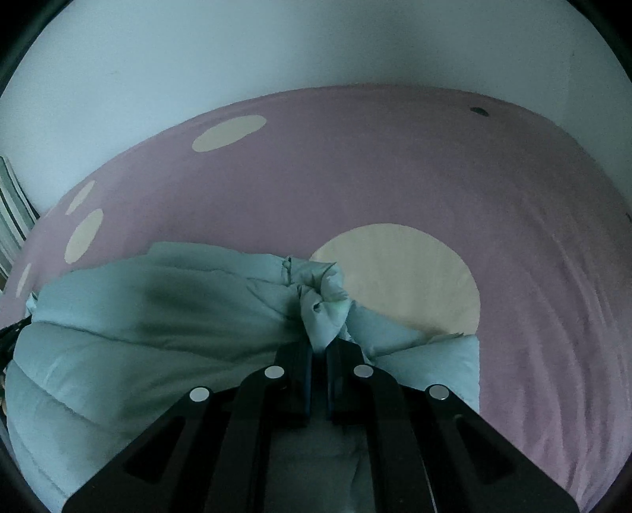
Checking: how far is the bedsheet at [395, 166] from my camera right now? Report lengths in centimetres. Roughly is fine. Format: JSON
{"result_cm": 17}
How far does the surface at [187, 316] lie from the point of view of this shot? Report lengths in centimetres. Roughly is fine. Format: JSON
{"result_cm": 12}
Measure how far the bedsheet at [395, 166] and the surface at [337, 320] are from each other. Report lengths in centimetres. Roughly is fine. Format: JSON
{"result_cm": 13}
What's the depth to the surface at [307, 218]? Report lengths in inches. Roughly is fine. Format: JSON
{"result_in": 6}
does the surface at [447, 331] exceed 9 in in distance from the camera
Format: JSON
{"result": false}
